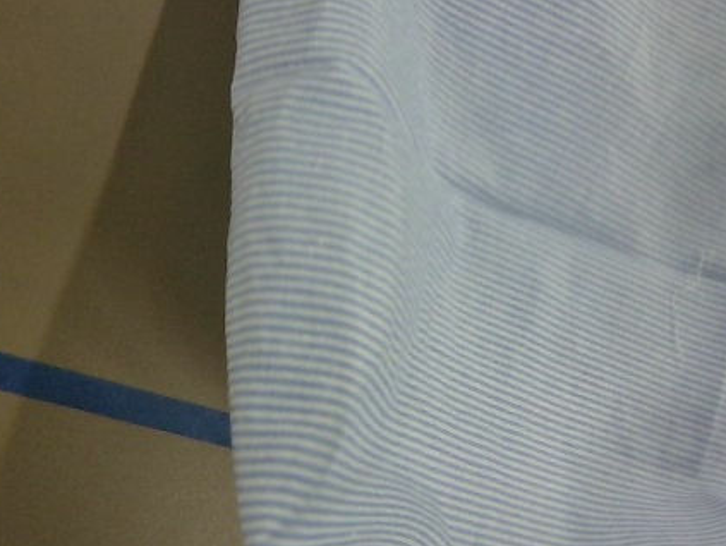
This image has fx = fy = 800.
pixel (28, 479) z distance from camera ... 21 cm
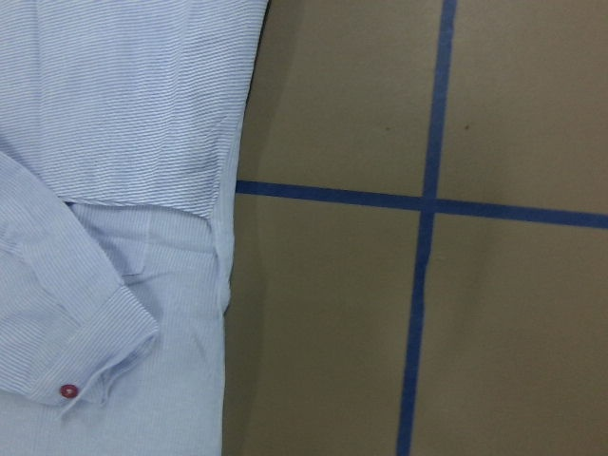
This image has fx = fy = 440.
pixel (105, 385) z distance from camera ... 33 cm
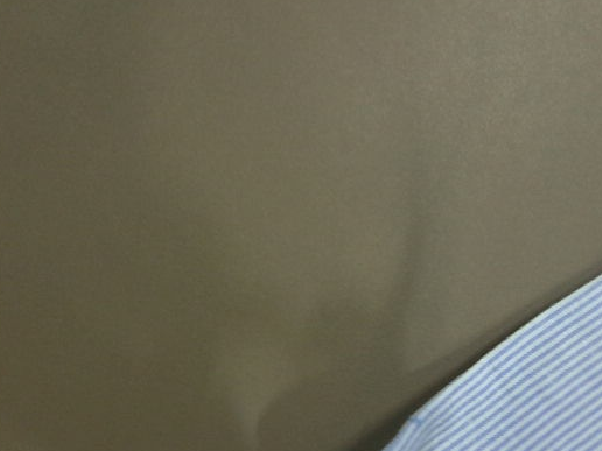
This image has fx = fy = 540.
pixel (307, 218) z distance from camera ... 16 cm
